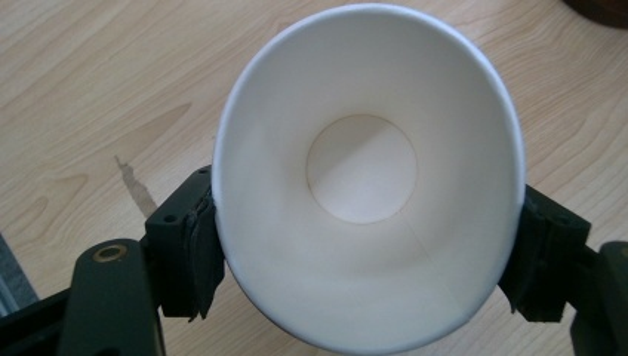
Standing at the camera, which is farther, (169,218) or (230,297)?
(230,297)

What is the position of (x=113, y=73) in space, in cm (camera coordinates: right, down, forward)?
(-12.3, -6.4, 19.5)

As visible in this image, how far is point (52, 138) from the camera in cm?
18.8

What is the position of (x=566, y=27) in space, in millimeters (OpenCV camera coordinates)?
(159, -95, 201)

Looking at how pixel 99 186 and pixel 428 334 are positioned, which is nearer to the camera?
pixel 428 334

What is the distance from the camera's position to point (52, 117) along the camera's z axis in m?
0.190

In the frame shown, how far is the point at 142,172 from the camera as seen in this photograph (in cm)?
18.5

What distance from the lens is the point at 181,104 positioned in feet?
0.631

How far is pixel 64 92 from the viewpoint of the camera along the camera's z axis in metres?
0.193

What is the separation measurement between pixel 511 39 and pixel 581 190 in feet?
0.329

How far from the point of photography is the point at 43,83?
0.635 ft

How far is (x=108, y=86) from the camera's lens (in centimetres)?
19.4

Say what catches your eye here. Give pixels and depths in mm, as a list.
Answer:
- cup (368, 184): 135 mm

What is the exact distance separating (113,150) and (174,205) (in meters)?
0.145

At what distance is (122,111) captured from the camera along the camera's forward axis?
0.191m

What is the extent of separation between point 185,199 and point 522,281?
0.268 ft

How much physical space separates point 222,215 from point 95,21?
19.8cm
